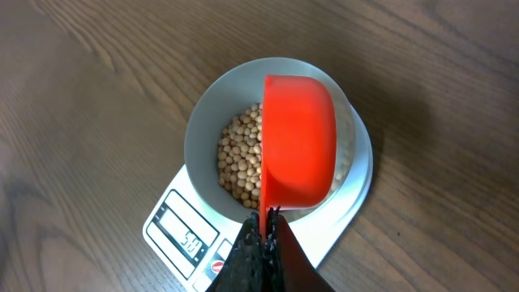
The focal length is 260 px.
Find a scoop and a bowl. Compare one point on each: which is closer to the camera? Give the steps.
Scoop: pixel (298, 130), depth ≈ 9.8 cm
Bowl: pixel (235, 92), depth ≈ 21.3 cm
Comparison: 9.8 < 21.3
Answer: scoop
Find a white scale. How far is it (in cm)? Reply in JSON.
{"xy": [190, 234], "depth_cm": 24.5}
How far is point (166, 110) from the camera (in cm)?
31.5
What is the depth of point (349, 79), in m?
0.257
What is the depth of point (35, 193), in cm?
34.6
